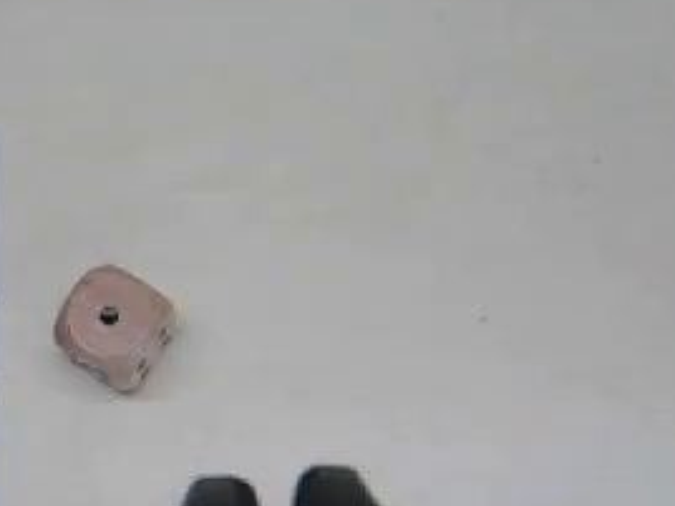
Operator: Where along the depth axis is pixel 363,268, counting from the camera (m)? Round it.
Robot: 0.41 m
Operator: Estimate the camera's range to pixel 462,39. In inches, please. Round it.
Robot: 17 in
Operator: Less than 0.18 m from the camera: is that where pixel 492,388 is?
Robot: no
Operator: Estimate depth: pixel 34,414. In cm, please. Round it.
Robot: 39 cm
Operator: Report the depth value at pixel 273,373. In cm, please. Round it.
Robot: 40 cm
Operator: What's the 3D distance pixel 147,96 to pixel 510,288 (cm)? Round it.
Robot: 14 cm
